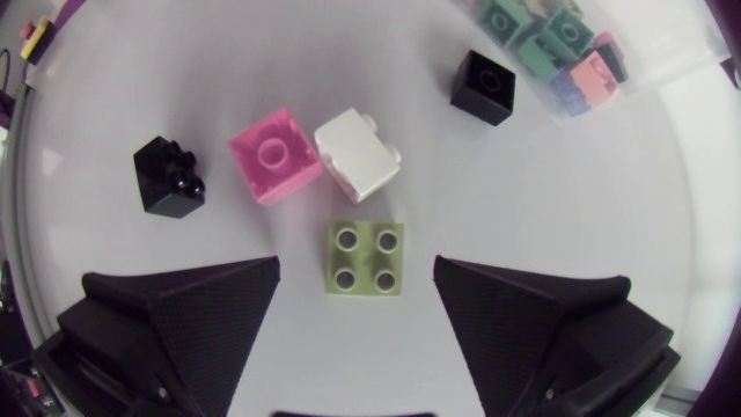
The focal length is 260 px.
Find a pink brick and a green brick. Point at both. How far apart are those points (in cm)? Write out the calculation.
Pink brick: at (274, 155), depth: about 11.0 cm
Green brick: at (364, 257), depth: about 10.3 cm
Gap in the image plane: about 5.7 cm
Depth gap = 11.0 - 10.3 = 0.7 cm
Distance = sqrt(gap in the image plane^2 + depth gap^2) = sqrt(5.7^2 + 0.7^2) = 5.7 cm
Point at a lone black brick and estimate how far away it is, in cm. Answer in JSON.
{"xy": [170, 175], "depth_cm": 9.3}
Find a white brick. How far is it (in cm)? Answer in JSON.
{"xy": [356, 155], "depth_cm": 10.0}
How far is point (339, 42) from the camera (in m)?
0.14
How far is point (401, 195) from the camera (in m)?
0.13
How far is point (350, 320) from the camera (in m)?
0.12
